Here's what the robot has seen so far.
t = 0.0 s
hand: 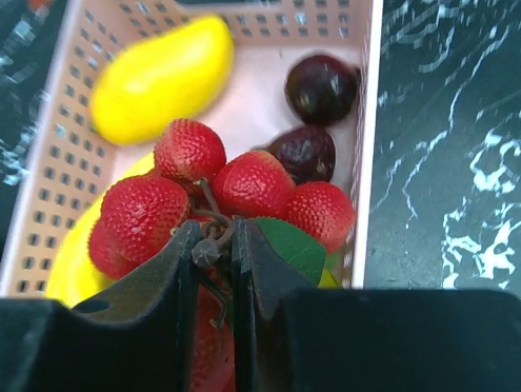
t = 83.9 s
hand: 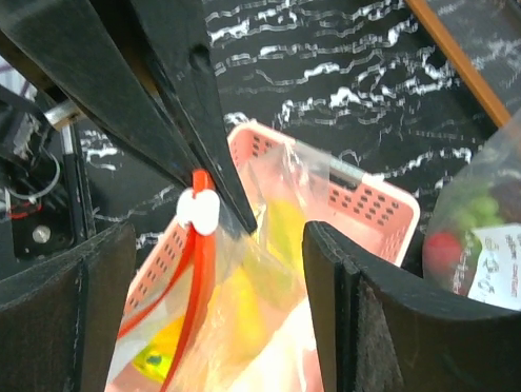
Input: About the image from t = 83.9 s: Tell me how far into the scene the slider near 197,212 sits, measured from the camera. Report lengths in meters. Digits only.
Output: 0.146
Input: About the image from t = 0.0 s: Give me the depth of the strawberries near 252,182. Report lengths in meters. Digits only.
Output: 0.179
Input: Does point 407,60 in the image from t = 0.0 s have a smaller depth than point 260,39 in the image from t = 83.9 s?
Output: Yep
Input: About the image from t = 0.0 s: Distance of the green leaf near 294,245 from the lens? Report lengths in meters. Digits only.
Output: 0.161
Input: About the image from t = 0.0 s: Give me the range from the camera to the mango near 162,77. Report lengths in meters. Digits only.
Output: 0.281
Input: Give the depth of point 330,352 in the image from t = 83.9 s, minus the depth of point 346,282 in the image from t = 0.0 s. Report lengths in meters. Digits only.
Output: -0.105
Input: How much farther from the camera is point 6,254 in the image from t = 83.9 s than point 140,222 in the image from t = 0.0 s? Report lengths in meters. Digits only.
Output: 0.300
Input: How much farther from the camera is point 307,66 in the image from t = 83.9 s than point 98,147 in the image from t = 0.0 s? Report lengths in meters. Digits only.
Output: 0.273
